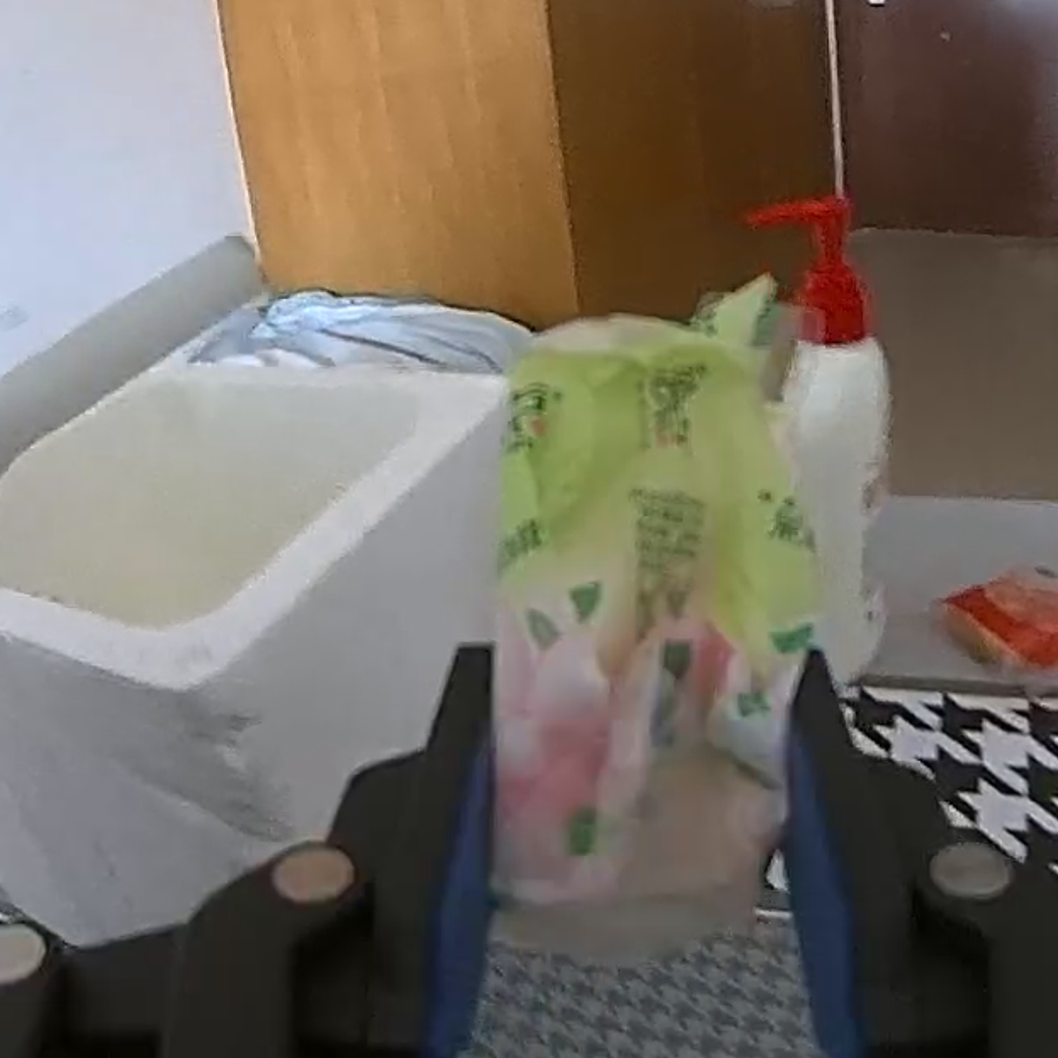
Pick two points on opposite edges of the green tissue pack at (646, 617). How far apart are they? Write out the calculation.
Actual span: about 3.6 cm
Edge pixels: (496, 615), (816, 620)
Span in the image = sqrt((816 - 496)^2 + (620 - 615)^2) = 320 px
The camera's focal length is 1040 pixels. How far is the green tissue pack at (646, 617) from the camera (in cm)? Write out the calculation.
Depth = focal length * actual span / span in the image = 1040 * 3.6 / 320 = 11.7 cm
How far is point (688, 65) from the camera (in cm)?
202.3
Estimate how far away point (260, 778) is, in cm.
21.5
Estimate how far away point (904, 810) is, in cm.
8.9
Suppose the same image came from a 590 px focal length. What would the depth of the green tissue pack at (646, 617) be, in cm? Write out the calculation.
Depth = focal length * actual span / span in the image = 590 * 3.6 / 320 = 6.6 cm
